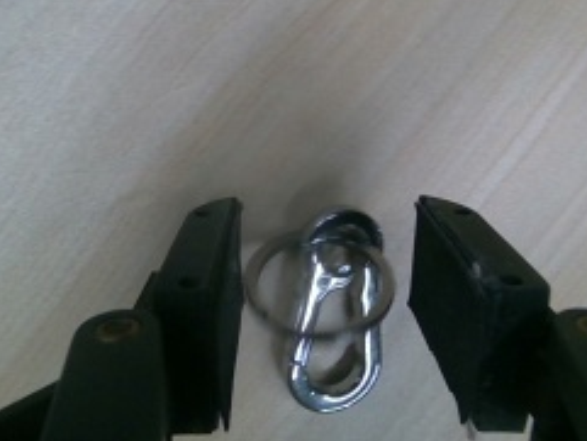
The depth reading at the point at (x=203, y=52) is 0.11 m.
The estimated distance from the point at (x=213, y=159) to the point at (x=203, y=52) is 0.02 m.
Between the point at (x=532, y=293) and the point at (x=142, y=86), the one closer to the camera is the point at (x=532, y=293).
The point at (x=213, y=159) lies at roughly 0.11 m from the camera.
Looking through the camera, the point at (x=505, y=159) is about 0.13 m away.
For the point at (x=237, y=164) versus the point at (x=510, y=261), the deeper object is the point at (x=237, y=164).
